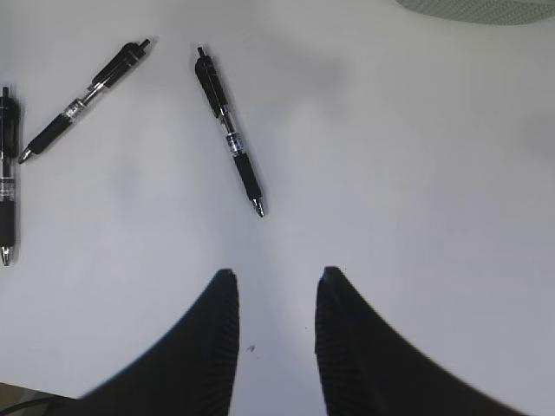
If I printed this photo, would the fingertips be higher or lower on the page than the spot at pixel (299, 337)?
In the photo, the fingertips appear higher than the spot at pixel (299, 337).
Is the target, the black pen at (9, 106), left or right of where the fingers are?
I'd say left.
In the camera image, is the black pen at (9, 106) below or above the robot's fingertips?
In the camera image, the black pen at (9, 106) is above the robot's fingertips.
